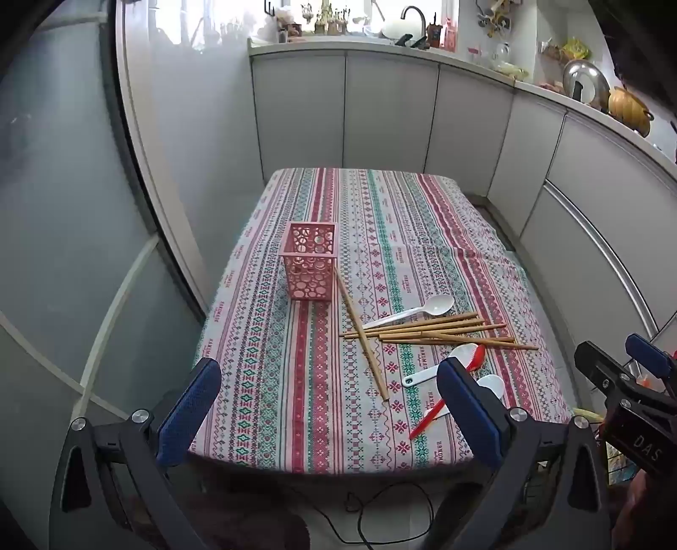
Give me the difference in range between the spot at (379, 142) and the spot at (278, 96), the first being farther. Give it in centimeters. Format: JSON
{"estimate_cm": 15.8}
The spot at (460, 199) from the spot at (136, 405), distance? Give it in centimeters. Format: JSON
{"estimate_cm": 89.6}
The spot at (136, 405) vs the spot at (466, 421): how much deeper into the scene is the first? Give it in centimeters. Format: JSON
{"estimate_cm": 20.1}
